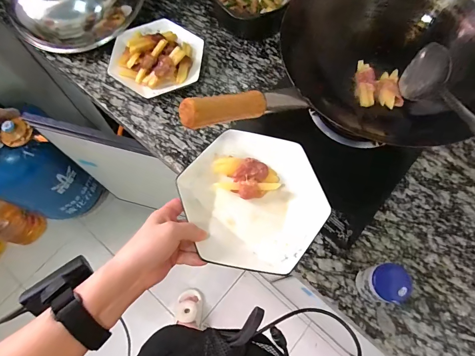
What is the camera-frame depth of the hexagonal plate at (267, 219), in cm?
42.8
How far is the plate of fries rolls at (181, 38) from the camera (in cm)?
66.2
